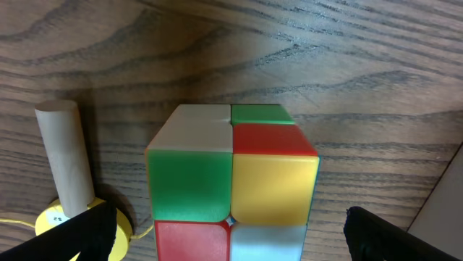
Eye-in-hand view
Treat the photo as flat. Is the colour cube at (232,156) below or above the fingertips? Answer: above
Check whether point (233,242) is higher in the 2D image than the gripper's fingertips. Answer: no
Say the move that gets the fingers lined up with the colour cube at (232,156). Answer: right: 0.1 cm and up: 3.8 cm
